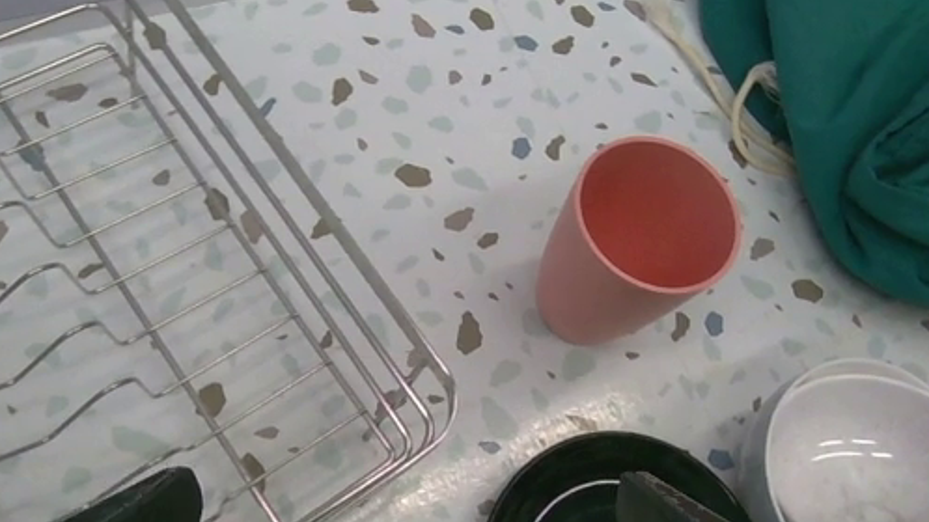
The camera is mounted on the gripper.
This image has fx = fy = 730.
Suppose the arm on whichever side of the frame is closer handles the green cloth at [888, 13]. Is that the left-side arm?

no

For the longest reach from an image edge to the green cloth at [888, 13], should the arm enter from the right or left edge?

left

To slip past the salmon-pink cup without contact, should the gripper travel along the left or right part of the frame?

left

